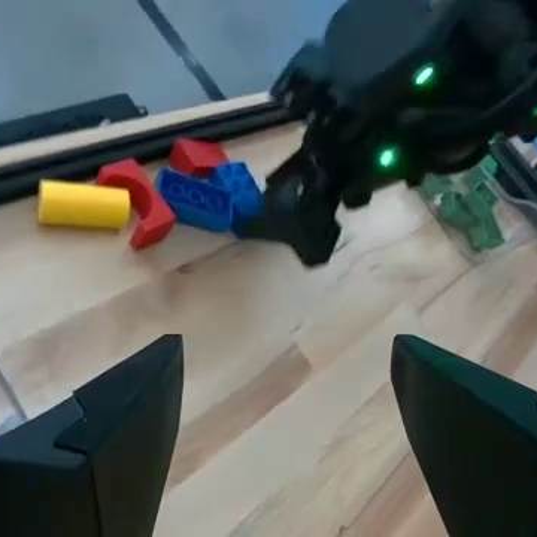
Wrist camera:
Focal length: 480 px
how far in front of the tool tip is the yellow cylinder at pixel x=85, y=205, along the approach 9.4 in
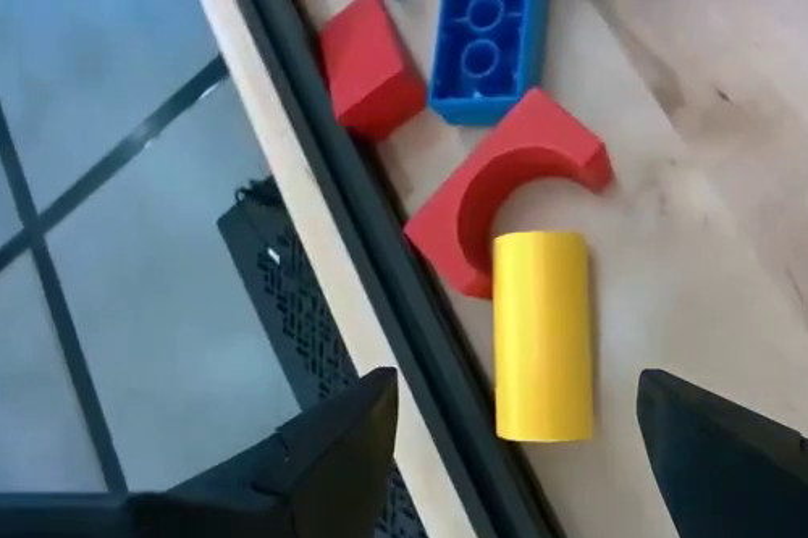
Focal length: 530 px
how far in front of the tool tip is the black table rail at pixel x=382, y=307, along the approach 2.7 in
